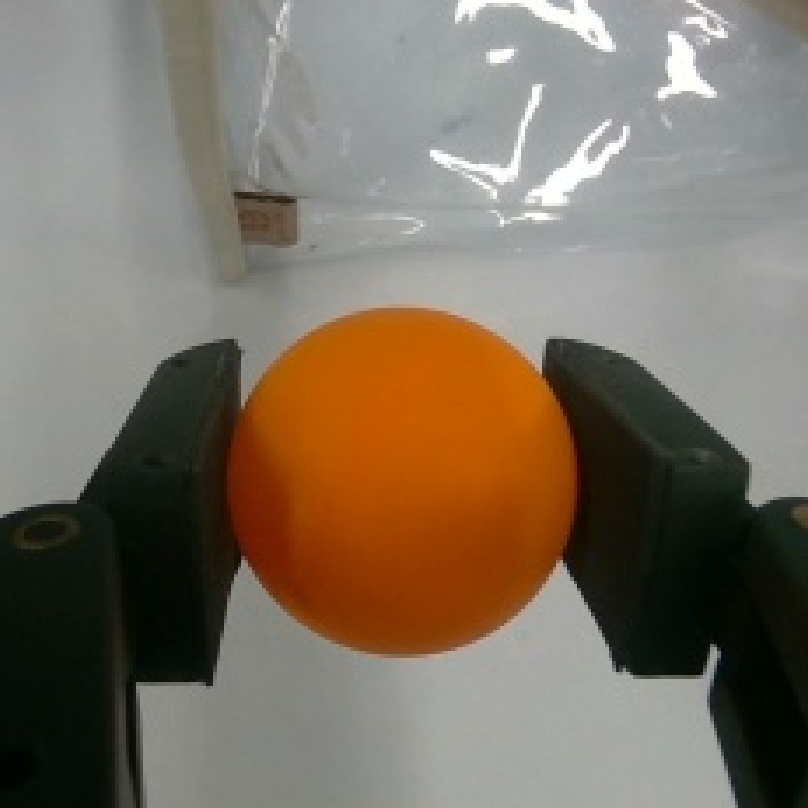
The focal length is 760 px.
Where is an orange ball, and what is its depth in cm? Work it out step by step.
Location: (404, 452)
Endpoints: (402, 309), (402, 652)
Size in pixels = 652 - 309 = 343 px
Real size: about 4.1 cm
Distance from the camera = focal length * real size / size in pixels = 760 * 4.1 / 343 = 9.1 cm
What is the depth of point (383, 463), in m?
0.083
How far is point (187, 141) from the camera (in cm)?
17.4
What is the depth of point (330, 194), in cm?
26.5
